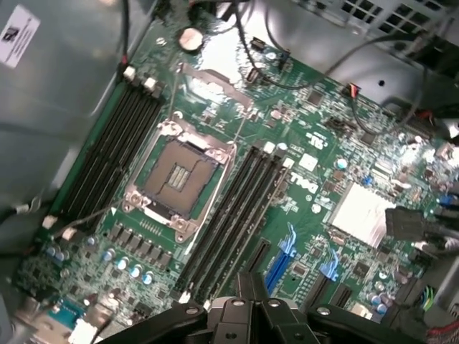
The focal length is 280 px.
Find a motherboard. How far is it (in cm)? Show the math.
Position in the image: (212, 173)
Edge pixels: (85, 145), (390, 299)
Apparent size = √((390 − 85)² + (299 − 145)²) = 342 px
Actual size ≈ 30.7 cm
Distance from the camera = focal length × actual size ÷ apparent size = 280 × 30.7 ÷ 342 = 25.1 cm
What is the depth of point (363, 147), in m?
0.250
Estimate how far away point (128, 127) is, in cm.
25.6
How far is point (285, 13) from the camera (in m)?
0.265
